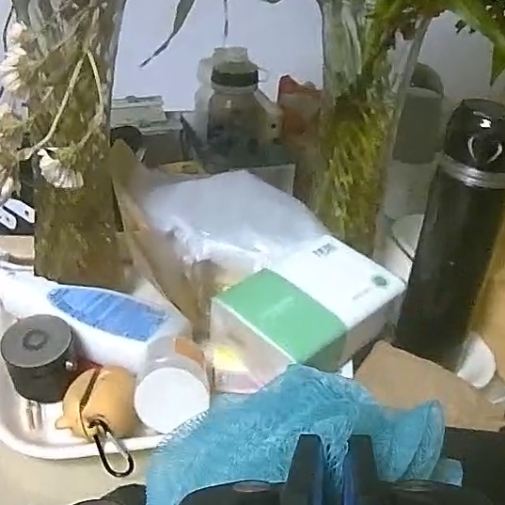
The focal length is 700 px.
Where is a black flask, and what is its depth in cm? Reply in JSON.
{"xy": [475, 167], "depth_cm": 50.5}
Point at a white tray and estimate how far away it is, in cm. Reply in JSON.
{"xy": [5, 405], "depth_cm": 48.2}
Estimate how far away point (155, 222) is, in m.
0.606
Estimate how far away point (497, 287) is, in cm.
64.0
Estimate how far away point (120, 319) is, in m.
0.544
